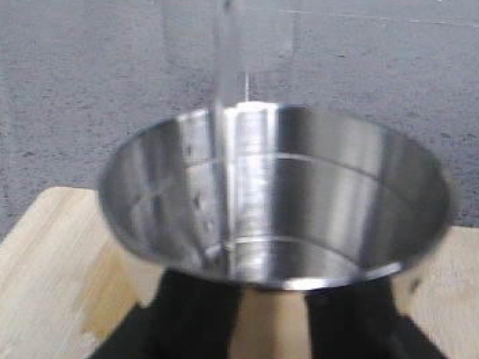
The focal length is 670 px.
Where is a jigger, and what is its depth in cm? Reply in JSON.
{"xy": [272, 324], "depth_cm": 7.4}
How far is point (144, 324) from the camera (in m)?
0.095
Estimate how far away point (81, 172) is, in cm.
40.7
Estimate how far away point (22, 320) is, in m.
0.270
